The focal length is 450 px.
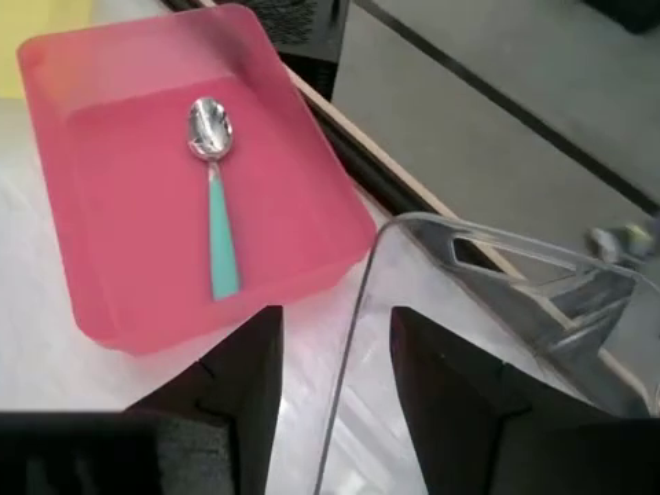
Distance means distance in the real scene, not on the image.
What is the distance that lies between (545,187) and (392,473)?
1492 millimetres

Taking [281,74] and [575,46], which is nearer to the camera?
[281,74]

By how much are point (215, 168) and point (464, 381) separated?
332mm

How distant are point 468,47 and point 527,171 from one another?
2.154 ft

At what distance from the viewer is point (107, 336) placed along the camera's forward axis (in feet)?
0.944

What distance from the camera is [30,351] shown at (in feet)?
0.934

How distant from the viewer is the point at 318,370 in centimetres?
31.2

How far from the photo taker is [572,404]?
6.4 centimetres

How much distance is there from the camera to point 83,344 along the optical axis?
0.293m

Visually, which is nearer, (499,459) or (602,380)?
(499,459)

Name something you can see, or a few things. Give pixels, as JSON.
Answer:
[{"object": "clear tray", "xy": [510, 290]}]

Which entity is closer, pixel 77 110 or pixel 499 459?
pixel 499 459

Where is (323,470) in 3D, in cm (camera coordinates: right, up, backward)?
(-0.4, -14.2, -28.1)

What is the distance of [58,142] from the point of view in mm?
355

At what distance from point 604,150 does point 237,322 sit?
1.798m

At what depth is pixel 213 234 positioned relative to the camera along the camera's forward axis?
331 millimetres

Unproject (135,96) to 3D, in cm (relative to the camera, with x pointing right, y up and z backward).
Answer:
(-17.6, 13.6, -38.9)

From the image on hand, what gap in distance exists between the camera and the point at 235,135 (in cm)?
40.0
